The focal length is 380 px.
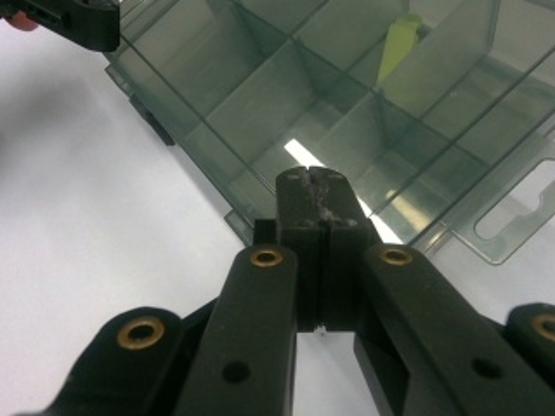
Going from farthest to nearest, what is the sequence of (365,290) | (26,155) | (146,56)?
(26,155) > (146,56) > (365,290)

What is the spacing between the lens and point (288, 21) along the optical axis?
210 millimetres

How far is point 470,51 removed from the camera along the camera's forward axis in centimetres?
15.7

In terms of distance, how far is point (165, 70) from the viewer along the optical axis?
0.188 m

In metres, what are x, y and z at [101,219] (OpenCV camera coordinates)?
(-0.102, 0.007, 0.219)

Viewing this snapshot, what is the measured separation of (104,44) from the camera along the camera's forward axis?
0.173 metres

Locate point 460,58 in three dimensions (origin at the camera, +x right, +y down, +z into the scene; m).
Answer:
(0.076, -0.062, 0.155)

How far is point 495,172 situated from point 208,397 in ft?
0.354

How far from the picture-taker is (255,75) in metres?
0.159

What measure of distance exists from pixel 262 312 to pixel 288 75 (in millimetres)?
134

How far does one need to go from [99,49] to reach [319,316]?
16.1 centimetres

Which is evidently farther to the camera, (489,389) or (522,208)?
(522,208)

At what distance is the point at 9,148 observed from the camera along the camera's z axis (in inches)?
11.30

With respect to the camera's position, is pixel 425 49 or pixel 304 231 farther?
pixel 425 49

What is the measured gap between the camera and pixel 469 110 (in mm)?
162

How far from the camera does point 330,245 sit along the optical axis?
81mm

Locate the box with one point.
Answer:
[365, 87]

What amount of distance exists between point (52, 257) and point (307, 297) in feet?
0.639
